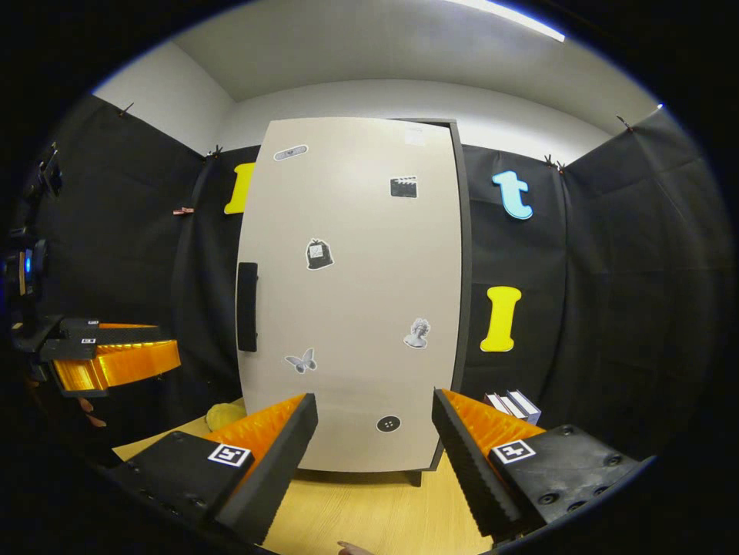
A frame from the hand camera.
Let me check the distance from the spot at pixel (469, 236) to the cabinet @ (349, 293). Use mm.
About 205 mm, straight-line.
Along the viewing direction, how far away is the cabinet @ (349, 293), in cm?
It's 35.4 cm away.
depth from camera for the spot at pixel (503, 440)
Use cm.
7.1 cm.
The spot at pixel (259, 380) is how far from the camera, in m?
Estimated at 0.340 m.
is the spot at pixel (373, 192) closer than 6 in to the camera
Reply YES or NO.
NO.
